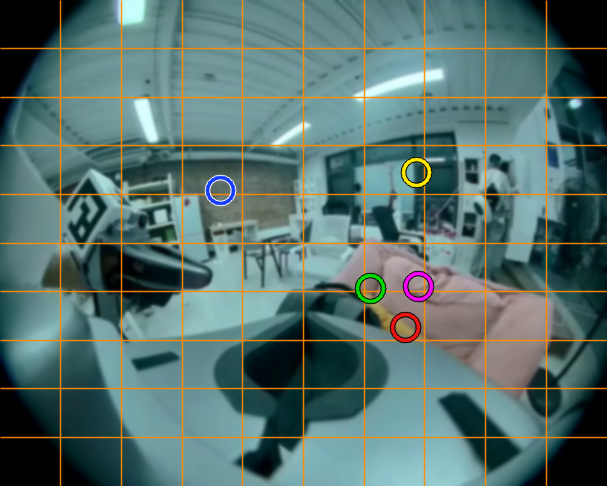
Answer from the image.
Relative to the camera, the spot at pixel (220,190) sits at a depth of 3.45 metres.
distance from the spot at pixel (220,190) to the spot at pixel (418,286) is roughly 4.38 metres
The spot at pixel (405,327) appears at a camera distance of 0.30 metres.
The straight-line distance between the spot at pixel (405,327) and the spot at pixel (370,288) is 0.20 metres.
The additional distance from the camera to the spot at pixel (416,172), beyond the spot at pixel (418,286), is 2.32 metres.
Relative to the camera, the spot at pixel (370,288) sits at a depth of 0.49 metres.
